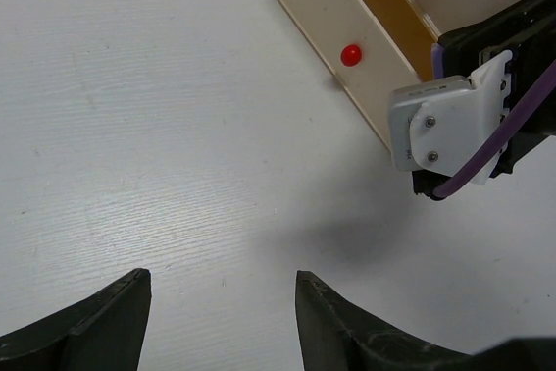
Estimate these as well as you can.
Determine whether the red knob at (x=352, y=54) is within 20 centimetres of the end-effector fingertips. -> No
